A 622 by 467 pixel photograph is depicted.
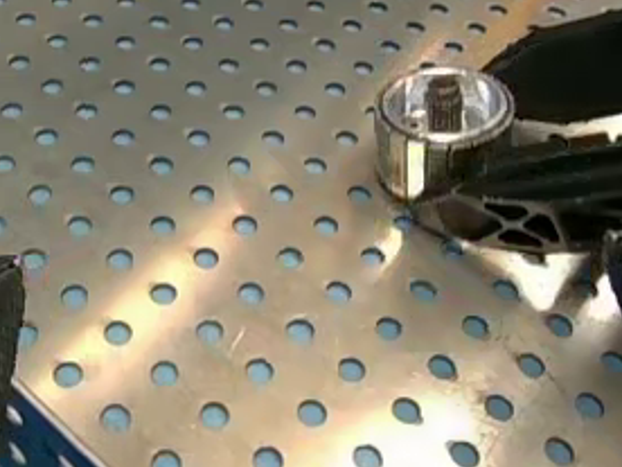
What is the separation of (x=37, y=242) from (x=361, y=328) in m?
0.083

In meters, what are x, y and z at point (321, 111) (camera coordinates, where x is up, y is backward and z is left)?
(0.036, -0.264, -0.002)

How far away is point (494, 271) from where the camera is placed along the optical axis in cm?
23.4

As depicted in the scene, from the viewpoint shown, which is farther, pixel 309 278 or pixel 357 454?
pixel 309 278

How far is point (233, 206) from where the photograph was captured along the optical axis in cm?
23.5

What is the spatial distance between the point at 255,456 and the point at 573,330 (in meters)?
0.087

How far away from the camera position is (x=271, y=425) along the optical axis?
196mm

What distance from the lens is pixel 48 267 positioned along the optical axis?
21.3cm

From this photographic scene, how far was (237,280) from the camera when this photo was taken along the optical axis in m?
0.219

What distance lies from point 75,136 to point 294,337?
0.086m

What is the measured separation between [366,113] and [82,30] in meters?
0.093

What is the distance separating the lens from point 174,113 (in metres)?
0.254

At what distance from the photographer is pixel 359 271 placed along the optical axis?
228 millimetres

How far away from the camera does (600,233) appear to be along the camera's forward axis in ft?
0.733

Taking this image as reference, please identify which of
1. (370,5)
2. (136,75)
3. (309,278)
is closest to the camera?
(309,278)

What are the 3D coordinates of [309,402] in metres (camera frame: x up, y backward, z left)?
(-0.038, -0.202, 0.001)

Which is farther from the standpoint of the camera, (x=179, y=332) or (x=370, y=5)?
(x=370, y=5)

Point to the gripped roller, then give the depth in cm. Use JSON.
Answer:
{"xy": [442, 122], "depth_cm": 24.0}
